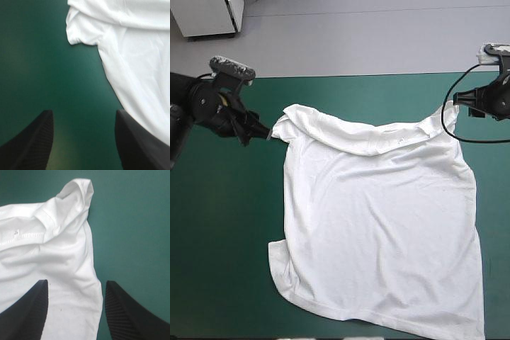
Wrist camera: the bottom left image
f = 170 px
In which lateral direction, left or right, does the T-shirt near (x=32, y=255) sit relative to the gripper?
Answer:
left
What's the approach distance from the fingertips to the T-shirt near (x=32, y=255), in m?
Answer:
0.198
